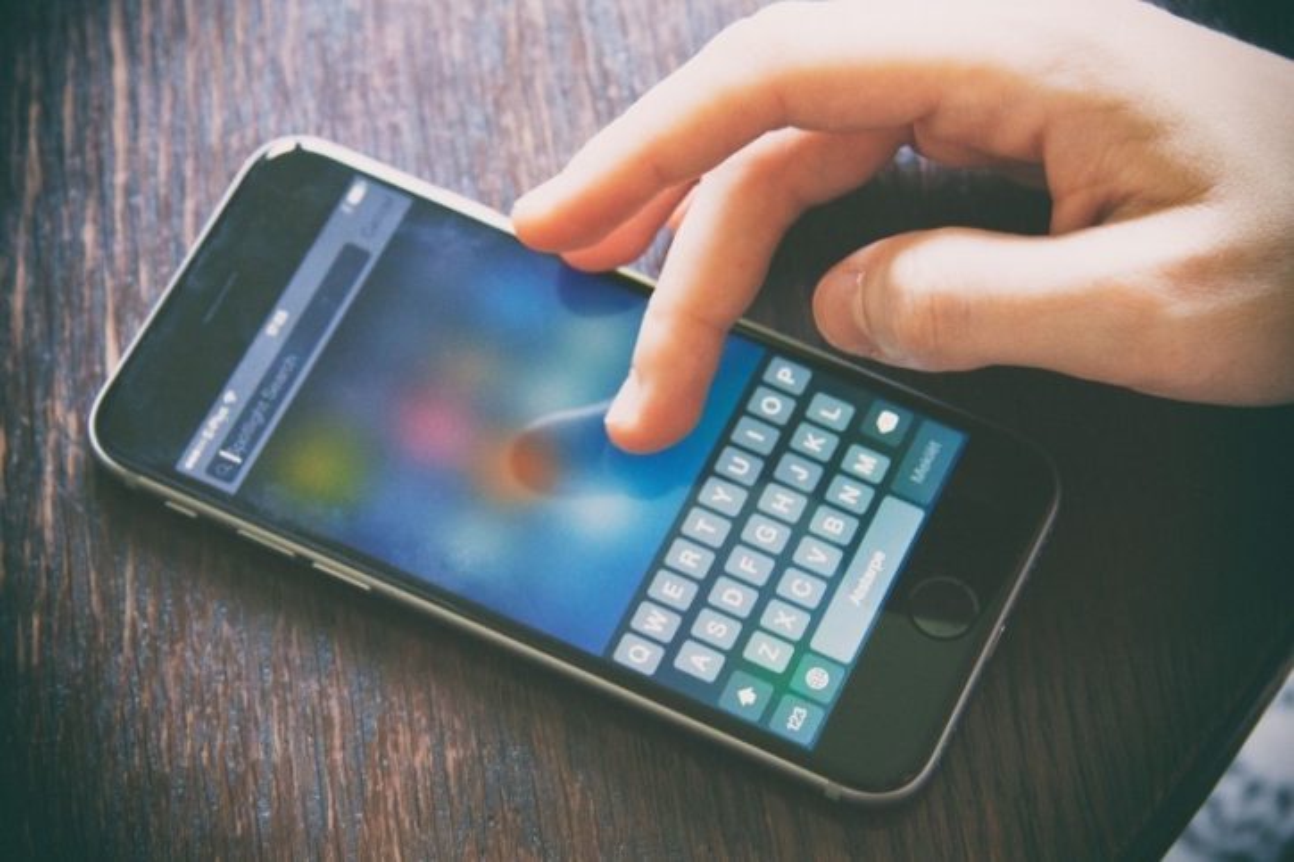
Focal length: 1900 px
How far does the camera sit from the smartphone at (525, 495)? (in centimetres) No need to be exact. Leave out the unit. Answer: 27
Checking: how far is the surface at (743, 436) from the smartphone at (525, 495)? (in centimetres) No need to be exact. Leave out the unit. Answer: 3
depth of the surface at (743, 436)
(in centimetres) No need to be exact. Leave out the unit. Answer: 28
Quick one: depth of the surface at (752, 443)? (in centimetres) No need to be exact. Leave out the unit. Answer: 28
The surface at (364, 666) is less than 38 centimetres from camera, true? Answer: Yes
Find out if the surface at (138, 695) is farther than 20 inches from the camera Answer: No
